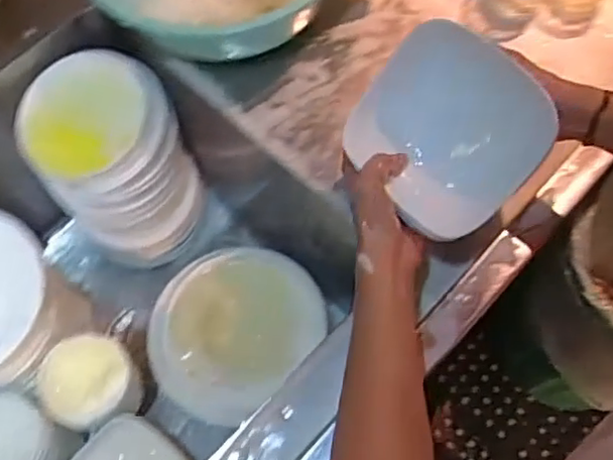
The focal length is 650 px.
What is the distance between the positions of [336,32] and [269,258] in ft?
1.10

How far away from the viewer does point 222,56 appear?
2.525 feet

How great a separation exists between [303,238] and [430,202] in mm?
434

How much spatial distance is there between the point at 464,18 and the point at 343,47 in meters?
0.16

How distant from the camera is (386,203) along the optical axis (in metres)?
0.56

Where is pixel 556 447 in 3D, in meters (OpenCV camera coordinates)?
(0.539, 0.469, 1.400)

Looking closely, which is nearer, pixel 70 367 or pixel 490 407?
pixel 70 367

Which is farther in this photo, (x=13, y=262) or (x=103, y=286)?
(x=103, y=286)

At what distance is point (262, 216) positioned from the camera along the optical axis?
3.398 ft

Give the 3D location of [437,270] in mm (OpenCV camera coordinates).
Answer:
(141, 44, 700)

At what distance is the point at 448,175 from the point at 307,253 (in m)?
0.45

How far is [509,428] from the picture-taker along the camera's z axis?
1.43m

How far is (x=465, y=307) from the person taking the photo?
63.6 centimetres

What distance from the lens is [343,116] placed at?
0.76 metres

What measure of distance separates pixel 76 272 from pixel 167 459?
14.28 inches

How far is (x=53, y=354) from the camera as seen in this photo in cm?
82.2

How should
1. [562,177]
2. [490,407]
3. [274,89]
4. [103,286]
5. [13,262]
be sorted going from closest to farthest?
[562,177] < [274,89] < [13,262] < [103,286] < [490,407]

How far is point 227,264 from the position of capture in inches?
35.26

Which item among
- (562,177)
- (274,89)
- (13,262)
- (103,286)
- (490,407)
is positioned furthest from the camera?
(490,407)

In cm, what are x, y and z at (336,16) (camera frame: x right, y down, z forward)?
(3.7, -26.8, 81.6)

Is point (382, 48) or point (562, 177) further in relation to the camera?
point (382, 48)

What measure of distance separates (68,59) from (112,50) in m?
0.06

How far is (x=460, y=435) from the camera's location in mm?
1423
